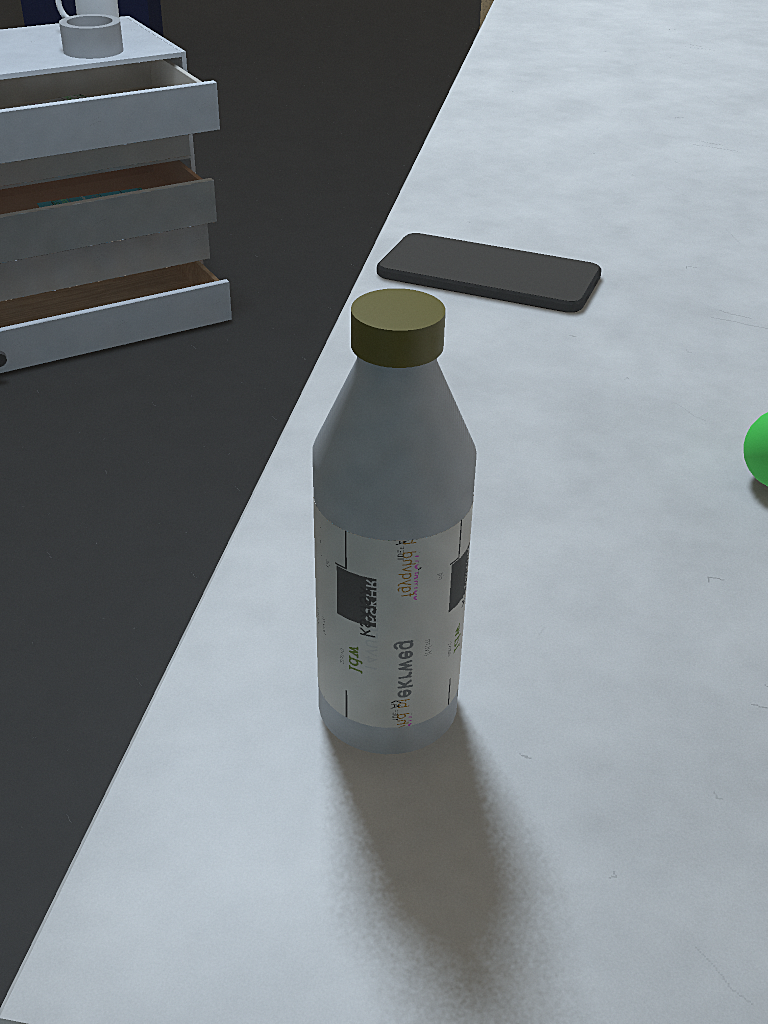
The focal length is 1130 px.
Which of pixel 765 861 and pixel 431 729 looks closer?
pixel 765 861

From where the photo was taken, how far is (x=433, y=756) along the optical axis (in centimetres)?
43.7

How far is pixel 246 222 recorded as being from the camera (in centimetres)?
247.9

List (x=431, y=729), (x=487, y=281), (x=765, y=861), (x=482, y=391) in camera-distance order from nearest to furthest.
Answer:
(x=765, y=861) < (x=431, y=729) < (x=482, y=391) < (x=487, y=281)

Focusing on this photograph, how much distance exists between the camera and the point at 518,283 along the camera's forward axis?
767 mm

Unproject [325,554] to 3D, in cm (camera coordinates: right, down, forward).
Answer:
(-2.1, 1.5, 39.5)

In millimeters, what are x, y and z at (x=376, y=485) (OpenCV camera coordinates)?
(-2, -9, 365)

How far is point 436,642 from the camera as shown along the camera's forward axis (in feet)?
1.345

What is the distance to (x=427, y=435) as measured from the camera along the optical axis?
363 millimetres

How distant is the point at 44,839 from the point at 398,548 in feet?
2.988

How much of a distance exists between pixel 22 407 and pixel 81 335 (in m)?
0.186

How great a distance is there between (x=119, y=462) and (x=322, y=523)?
4.519ft

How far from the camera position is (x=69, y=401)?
1.852m

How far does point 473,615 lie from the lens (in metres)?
0.504

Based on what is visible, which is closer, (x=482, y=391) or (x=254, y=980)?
(x=254, y=980)

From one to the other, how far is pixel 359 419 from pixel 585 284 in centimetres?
44.7

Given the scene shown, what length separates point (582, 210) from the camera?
0.898 metres
